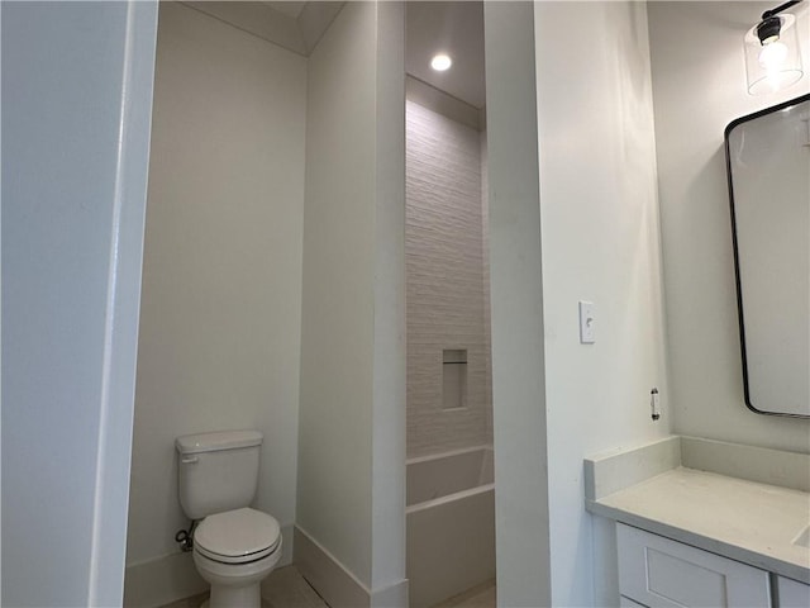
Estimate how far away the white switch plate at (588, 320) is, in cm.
118.6
